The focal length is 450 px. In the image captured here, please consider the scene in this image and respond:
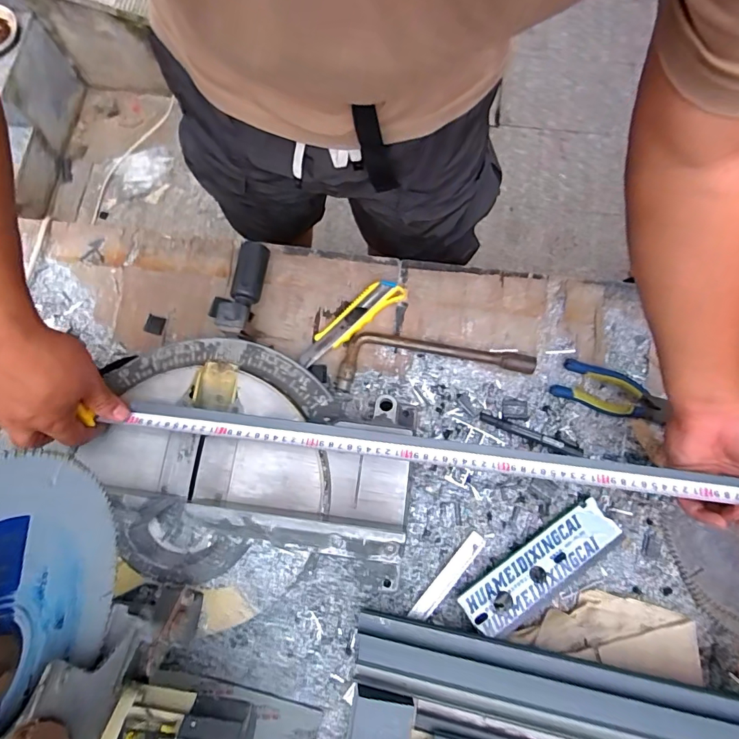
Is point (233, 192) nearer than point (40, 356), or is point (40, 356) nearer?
point (40, 356)

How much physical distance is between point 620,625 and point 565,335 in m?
0.363

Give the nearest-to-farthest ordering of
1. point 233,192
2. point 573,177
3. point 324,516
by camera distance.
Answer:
point 324,516 < point 233,192 < point 573,177

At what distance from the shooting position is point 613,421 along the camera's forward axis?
23.43 inches

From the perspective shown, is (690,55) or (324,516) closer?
(690,55)

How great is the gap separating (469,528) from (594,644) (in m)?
0.190

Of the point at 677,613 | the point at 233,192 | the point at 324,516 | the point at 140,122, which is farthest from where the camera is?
the point at 140,122

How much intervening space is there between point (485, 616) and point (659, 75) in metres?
0.533

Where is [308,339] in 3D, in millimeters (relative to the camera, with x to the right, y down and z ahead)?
(-82, -41, 614)

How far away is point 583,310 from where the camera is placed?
2.029ft

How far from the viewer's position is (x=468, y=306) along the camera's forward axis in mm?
624

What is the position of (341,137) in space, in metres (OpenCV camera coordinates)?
(-0.033, -0.278, 0.540)

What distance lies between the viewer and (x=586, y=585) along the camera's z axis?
555mm

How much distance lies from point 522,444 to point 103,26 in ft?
5.560

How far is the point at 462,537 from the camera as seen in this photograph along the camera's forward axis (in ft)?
1.849

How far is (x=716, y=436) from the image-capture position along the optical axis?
448 millimetres

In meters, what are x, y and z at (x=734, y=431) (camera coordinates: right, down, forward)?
(0.349, 0.059, 0.432)

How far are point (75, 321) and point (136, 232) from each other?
0.505 feet

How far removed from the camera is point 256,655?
52.2cm

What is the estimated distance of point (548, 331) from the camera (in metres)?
0.614

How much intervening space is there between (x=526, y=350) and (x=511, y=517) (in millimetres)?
220

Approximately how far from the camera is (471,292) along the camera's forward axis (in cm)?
62.5

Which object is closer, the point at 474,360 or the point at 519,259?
the point at 474,360
